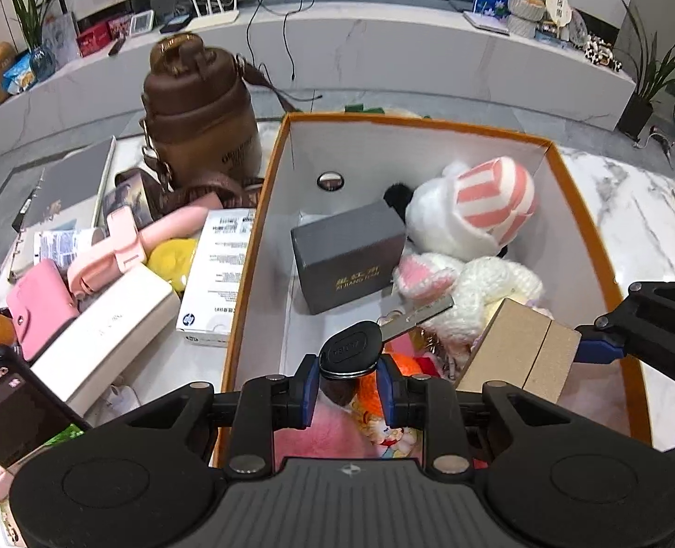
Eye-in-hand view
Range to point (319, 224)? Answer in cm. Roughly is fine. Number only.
23
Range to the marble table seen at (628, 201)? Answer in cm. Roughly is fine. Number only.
36
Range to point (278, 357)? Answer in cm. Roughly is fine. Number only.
24
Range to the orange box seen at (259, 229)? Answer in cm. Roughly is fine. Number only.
18
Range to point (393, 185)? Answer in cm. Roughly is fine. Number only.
27
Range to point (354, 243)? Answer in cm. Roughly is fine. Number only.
22
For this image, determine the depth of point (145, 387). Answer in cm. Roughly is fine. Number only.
24
